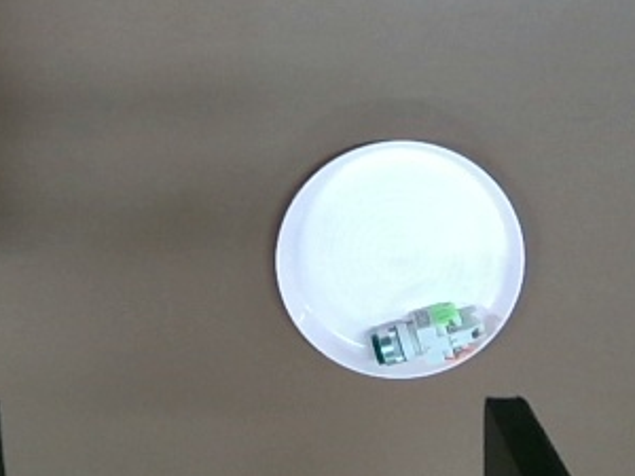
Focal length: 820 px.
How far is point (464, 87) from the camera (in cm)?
60.5
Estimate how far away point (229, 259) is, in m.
0.631
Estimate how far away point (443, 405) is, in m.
0.643
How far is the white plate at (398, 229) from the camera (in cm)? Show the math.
Actual size ≈ 18.5 cm
Edge pixels: (276, 259), (523, 259)
Apparent size = 523 − 276 = 247 px
Distance from the camera = focal length × actual size / apparent size = 820 × 18.5 / 247 = 61.4 cm
